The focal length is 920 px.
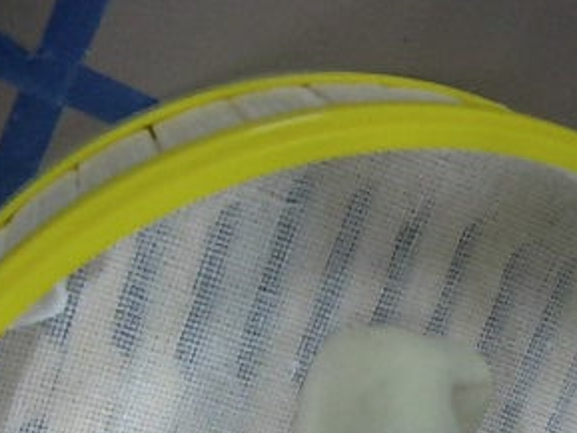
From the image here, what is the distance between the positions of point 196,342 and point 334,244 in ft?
0.125

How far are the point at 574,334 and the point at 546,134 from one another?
0.070 metres

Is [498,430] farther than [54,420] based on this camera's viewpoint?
Yes

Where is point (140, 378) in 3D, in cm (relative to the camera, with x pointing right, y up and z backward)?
(-3.3, -3.6, -20.6)

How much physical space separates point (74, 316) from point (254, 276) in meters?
0.039

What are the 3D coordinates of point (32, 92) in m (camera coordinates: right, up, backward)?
(-0.057, 0.028, -0.217)

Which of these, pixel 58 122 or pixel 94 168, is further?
pixel 58 122

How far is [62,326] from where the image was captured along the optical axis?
0.197 metres

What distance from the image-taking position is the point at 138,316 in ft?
0.663

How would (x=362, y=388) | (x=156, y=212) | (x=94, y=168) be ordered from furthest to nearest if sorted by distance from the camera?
(x=362, y=388) > (x=94, y=168) > (x=156, y=212)

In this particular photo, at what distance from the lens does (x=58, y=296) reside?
178 millimetres

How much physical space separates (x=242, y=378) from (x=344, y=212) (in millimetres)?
45

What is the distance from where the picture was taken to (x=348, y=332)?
216 mm

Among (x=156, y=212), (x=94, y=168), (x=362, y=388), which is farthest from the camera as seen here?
(x=362, y=388)

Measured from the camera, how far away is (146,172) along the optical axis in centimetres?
16.7

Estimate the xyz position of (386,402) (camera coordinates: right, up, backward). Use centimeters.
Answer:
(2.4, -4.5, -22.0)

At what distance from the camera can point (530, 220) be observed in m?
0.214

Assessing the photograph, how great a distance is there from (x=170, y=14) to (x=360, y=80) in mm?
46

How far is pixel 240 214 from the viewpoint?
203mm

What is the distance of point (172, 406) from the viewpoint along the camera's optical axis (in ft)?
0.690

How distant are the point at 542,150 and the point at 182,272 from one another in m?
0.080

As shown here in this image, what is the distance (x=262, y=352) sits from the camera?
0.213m

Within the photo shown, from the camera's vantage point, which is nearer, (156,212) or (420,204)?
(156,212)
